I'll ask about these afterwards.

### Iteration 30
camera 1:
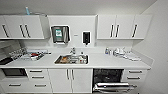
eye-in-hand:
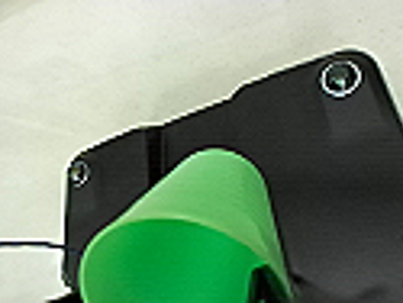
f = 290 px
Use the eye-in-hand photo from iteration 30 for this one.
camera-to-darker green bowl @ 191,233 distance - 18.1 cm.

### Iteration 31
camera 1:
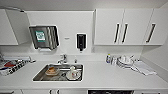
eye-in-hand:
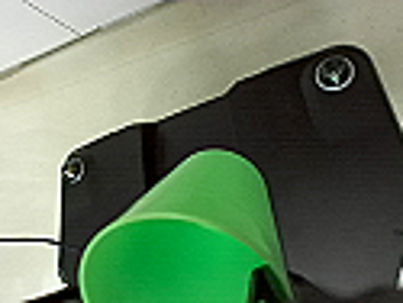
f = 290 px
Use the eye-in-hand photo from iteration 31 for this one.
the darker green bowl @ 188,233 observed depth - 16.5 cm.
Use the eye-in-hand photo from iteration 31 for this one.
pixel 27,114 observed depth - 121.0 cm.
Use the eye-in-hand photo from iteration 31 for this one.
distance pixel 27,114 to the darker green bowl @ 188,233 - 125.6 cm.
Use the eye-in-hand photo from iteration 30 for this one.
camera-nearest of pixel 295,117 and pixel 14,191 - Pixel 295,117.
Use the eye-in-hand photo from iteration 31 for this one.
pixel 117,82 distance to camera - 99.9 cm.
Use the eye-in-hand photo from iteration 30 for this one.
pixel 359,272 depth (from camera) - 33.9 cm.
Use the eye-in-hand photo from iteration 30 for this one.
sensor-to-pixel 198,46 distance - 82.4 cm.
